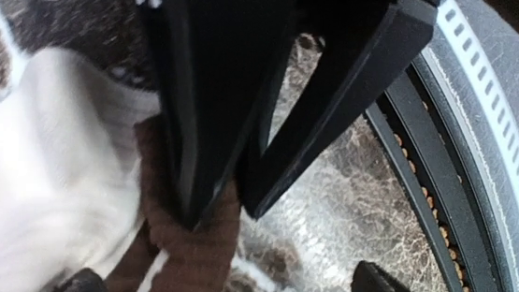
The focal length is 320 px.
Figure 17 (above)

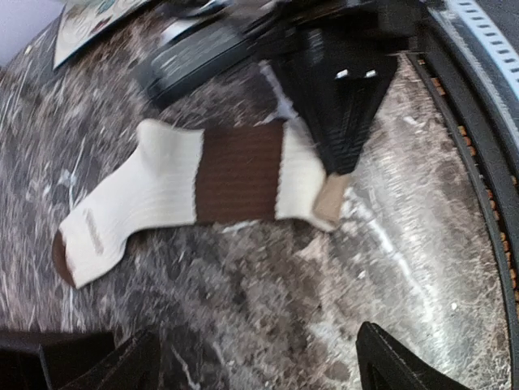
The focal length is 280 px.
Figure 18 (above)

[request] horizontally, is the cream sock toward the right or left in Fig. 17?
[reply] left
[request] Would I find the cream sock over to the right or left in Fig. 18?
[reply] left
